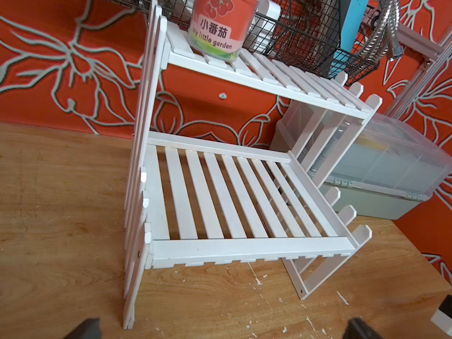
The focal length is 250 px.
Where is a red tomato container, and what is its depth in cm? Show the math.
Pixel: (221, 17)
Edge pixels: (192, 10), (251, 21)
Apparent span = √((251 - 192)² + (21 - 10)²) = 60 px
Physical span ≈ 5.5 cm
Depth = focal length × physical span / apparent span = 250 × 5.5 / 60 = 22.9 cm
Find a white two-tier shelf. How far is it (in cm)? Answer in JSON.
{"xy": [244, 248], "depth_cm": 26.5}
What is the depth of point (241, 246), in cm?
26.5
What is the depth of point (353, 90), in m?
0.362
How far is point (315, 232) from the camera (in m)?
0.347
